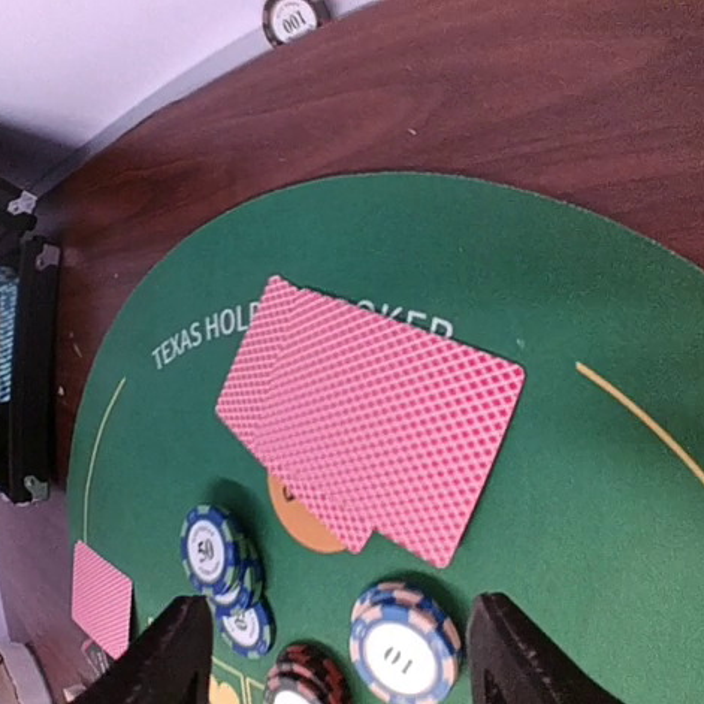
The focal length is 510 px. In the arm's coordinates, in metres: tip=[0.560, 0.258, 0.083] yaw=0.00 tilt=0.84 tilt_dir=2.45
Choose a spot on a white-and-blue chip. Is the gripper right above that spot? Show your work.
White-and-blue chip: pixel (407, 649)
Spot straight below the gripper: (475, 549)
Error right in the picture ≈ -0.017 m
Error up in the picture ≈ -0.035 m
Picture right, in the arm's axes = (cos(yaw), sin(yaw)) = (cos(0.00), sin(0.00)) = (1.000, 0.000)
Picture up, in the arm's axes = (-sin(yaw), cos(yaw)) = (0.000, 1.000)
Move = error right × picture right + error up × picture up = -0.017 × (1.000, 0.000) + (-0.035) × (0.000, 1.000) = (-0.017, -0.035) m
Goal = tip + move = (0.560, 0.258) + (-0.017, -0.035) = (0.543, 0.223) m
Distance to move = √((-0.017)² + (-0.035)²) = 0.039 m
Lined up (within 0.02 m)? 0.039 ≥ 0.02, so no
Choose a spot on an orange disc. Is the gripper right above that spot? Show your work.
Orange disc: pixel (310, 529)
Spot straight below the gripper: (475, 549)
Error right in the picture ≈ -0.062 m
Error up in the picture ≈ -0.002 m
Picture right, in the arm's axes = (cos(yaw), sin(yaw)) = (cos(0.00), sin(0.00)) = (1.000, 0.000)
Picture up, in the arm's axes = (-sin(yaw), cos(yaw)) = (0.000, 1.000)
Move = error right × picture right + error up × picture up = -0.062 × (1.000, 0.000) + (-0.002) × (0.000, 1.000) = (-0.062, -0.002) m
Goal = tip + move = (0.560, 0.258) + (-0.062, -0.002) = (0.498, 0.256) m
Distance to move = √((-0.062)² + (-0.002)²) = 0.062 m
Lined up (within 0.02 m)? 0.062 ≥ 0.02, so no
